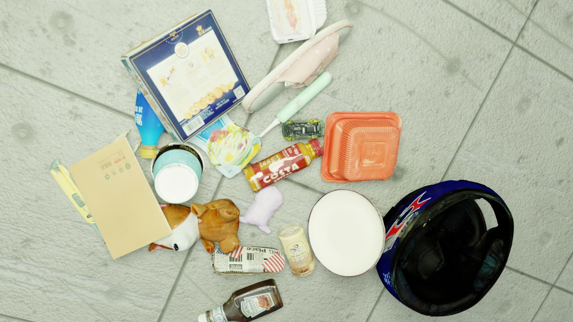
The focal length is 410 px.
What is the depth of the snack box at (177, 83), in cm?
76.1
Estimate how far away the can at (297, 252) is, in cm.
94.2
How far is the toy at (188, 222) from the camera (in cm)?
85.1
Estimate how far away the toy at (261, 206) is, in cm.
91.0
